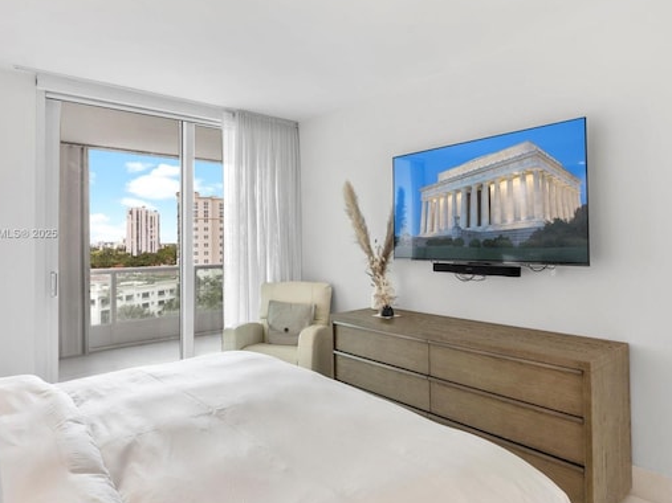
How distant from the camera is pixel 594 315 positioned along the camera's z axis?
2552 millimetres

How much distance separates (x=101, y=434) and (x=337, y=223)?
286 centimetres

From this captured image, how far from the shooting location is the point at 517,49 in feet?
9.17

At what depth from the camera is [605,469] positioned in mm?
2176

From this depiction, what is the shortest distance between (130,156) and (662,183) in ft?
11.8

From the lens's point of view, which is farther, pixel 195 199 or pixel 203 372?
pixel 195 199

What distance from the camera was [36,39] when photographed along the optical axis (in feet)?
8.14

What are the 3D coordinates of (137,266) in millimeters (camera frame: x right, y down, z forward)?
(-1678, 127, 3728)

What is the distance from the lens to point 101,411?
5.60 feet

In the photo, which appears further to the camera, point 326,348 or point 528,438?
point 326,348

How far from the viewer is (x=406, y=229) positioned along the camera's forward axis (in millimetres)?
3397

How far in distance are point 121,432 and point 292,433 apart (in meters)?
0.58

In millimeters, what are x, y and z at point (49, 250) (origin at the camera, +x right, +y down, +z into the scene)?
(-2099, -5, 3202)

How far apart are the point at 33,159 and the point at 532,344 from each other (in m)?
3.40

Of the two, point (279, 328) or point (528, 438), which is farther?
point (279, 328)

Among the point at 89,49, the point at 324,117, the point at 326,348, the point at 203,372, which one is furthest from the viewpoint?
the point at 324,117

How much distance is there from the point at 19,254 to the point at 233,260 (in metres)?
1.61

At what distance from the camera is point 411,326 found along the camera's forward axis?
298 centimetres

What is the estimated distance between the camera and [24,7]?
7.07ft

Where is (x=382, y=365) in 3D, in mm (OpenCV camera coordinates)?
(297, 747, 3012)

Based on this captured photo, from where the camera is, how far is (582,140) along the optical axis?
242cm

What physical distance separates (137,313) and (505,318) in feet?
9.45

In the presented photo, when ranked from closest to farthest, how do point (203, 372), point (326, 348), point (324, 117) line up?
point (203, 372) → point (326, 348) → point (324, 117)
